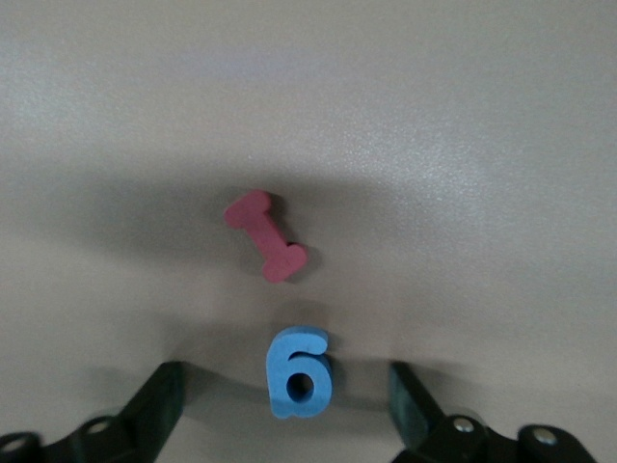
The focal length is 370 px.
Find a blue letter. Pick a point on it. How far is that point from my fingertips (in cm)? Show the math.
Where the fingertips would meet: at (286, 369), depth ≈ 16.4 cm
Blue letter: at (299, 373), depth ≈ 14.2 cm
Ahead = object depth - fingertip depth = 14.2 - 16.4 = -2.2 cm
Right of the fingertips ≈ 0.6 cm
Down from the fingertips ≈ -0.6 cm
Total distance = sqrt(ahead^2 + right^2 + down^2) = sqrt((-2.2)^2 + 0.6^2 + (-0.6)^2) = 2.4 cm
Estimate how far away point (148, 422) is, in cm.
12.1
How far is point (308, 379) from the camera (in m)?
0.142
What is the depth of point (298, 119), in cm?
13.2
